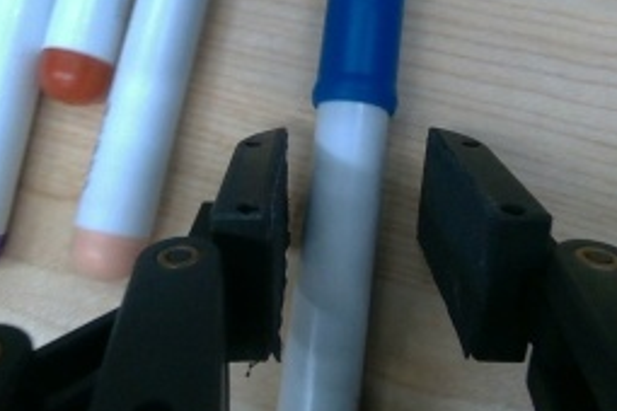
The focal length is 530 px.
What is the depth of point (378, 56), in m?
0.09
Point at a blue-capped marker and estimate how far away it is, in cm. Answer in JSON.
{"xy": [352, 95], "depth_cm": 9.0}
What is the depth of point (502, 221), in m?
0.07
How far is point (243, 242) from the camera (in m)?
0.07
